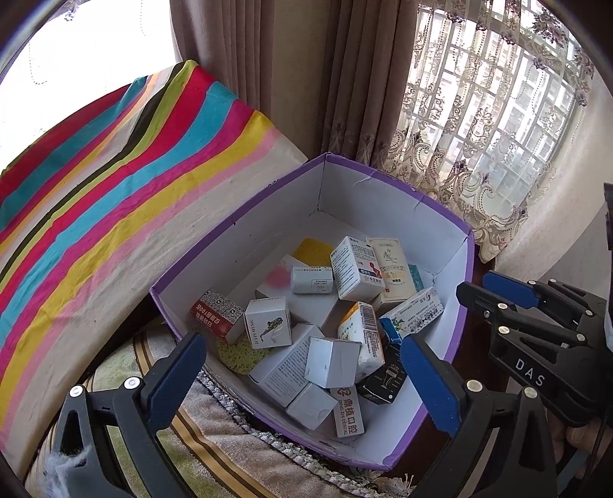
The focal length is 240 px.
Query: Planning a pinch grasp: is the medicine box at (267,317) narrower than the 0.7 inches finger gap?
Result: no
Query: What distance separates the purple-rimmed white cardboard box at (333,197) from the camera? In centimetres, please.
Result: 37 centimetres
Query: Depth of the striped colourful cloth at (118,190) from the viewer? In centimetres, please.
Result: 27 centimetres
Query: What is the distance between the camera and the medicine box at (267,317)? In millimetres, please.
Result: 219 millimetres
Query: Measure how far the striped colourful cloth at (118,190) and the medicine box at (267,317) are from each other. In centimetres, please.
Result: 30 centimetres
